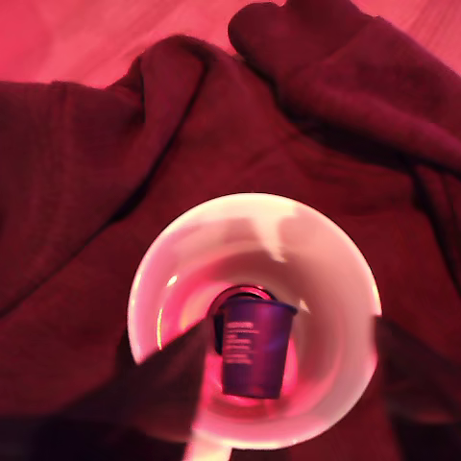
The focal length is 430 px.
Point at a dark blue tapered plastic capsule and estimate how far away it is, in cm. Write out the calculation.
Position in the image: (252, 347)
Endpoints: (251, 396), (261, 300)
Size in pixels = sqrt((261 - 251)^2 + (396 - 300)^2) = 97 px
Real size: about 3.7 cm
Distance from the camera = focal length * real size / size in pixels = 430 * 3.7 / 97 = 16.4 cm
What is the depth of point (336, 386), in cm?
14.7
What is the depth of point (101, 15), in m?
0.288
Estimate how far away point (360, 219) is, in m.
0.240
